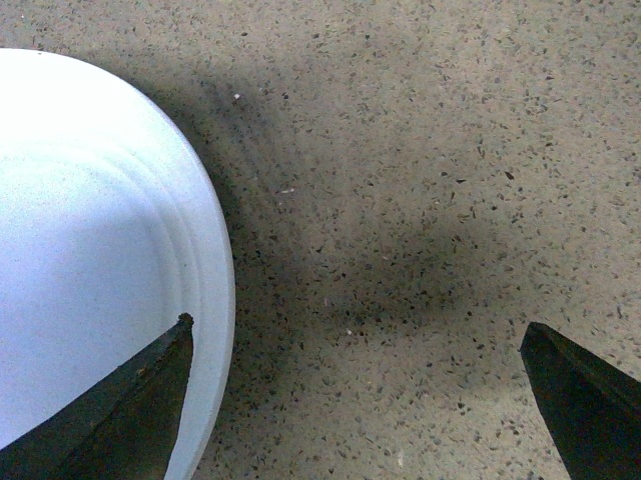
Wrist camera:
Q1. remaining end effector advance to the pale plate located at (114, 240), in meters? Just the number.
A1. 0.068

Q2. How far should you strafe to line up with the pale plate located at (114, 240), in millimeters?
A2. left: 94

